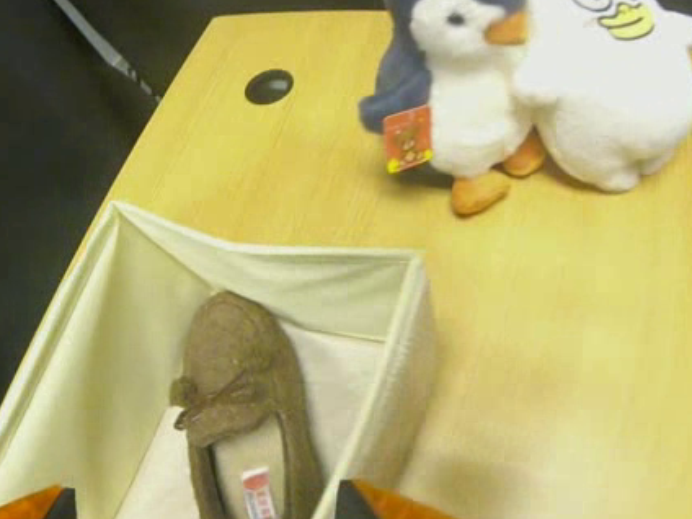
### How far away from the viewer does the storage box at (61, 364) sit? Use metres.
Approx. 0.27m.

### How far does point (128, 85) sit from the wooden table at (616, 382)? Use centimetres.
Approx. 95cm.

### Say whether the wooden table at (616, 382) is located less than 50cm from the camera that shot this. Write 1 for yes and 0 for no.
1

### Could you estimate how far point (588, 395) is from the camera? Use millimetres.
Approx. 339mm.

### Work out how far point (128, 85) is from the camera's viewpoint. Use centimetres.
Approx. 90cm.

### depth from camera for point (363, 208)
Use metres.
Approx. 0.46m.

